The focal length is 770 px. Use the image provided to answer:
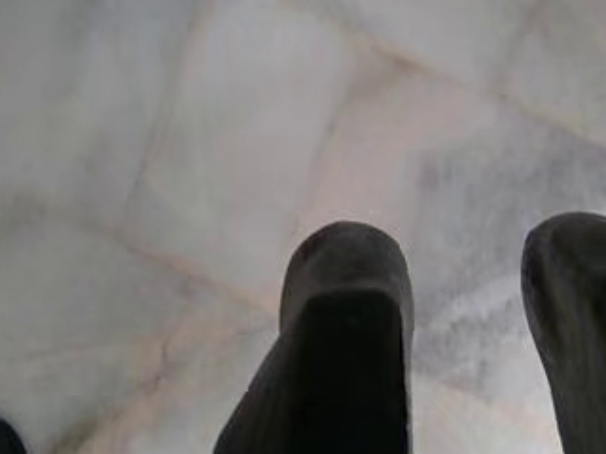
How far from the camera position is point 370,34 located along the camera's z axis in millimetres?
689

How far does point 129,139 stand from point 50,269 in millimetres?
135

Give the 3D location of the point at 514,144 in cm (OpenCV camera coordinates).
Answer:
(18.8, -7.3, 66.6)

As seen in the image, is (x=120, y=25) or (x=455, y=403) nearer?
(x=455, y=403)

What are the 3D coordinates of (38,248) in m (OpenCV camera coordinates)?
(-0.233, 0.020, 0.698)

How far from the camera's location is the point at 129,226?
69.1 centimetres

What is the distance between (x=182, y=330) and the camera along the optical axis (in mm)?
677

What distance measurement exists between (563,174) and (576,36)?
127 mm

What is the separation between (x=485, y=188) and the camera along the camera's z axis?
664mm

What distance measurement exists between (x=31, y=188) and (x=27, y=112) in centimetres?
6.9

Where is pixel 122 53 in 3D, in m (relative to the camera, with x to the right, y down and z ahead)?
(-0.163, -0.157, 0.708)

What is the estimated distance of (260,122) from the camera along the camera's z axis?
689 mm

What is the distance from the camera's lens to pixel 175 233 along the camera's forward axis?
0.686 meters

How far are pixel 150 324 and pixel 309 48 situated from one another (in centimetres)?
28.4

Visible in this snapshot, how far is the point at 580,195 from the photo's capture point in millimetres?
655

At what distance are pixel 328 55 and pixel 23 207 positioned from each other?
0.997 ft

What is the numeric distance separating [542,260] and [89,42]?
2.235ft

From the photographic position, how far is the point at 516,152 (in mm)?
665

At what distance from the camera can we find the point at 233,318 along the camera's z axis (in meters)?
0.674
